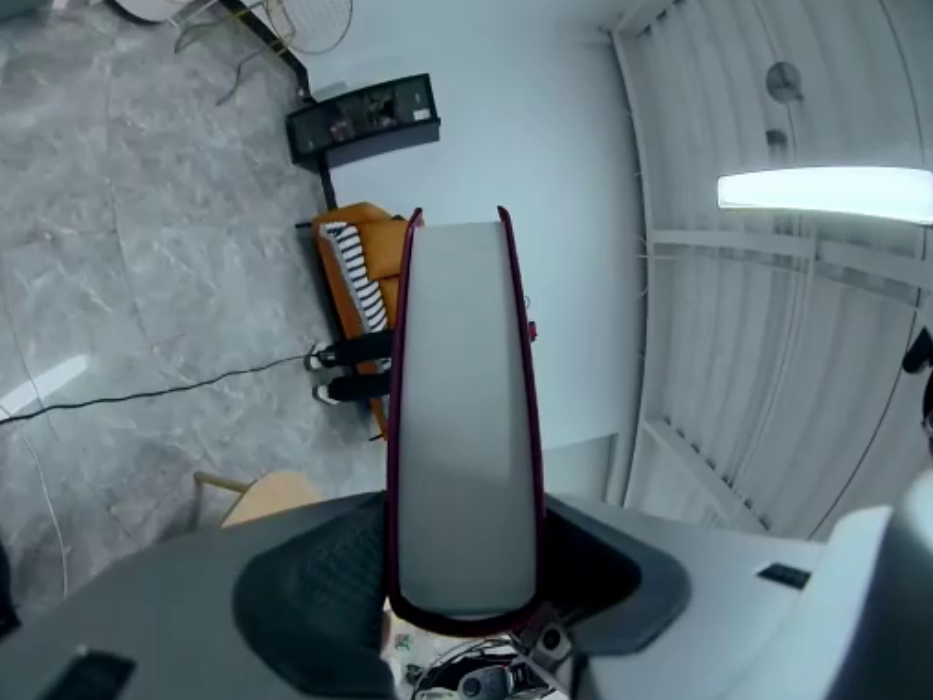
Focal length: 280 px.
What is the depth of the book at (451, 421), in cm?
9.2
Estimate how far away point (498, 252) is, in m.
0.11
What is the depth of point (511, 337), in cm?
9.7
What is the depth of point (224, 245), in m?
0.91
